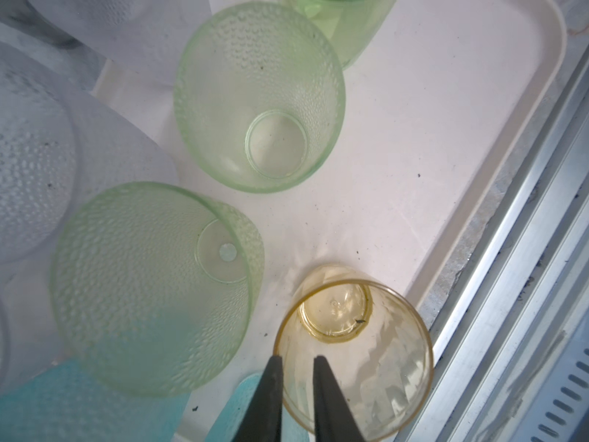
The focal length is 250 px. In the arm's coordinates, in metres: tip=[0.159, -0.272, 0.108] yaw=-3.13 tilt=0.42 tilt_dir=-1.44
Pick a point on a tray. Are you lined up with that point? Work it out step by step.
Tray: at (454, 71)
Spot straight below the gripper: (304, 290)
Error right in the image ≈ 0.108 m
Error up in the image ≈ 0.149 m
Image right, in the arm's axes = (cos(yaw), sin(yaw)) = (cos(-3.13), sin(-3.13)) = (-1.000, -0.012)
Image up, in the arm's axes = (-sin(yaw), cos(yaw)) = (0.012, -1.000)
Move = error right × image right + error up × image up = 0.108 × (-1.000, -0.012) + 0.149 × (0.012, -1.000) = (-0.106, -0.150) m
Target = tip + move = (0.159, -0.272) + (-0.106, -0.150) = (0.053, -0.422) m
Distance to move = √((-0.106)² + (-0.150)²) = 0.184 m
Lined up (within 0.02 m)? 0.184 ≥ 0.02, so no
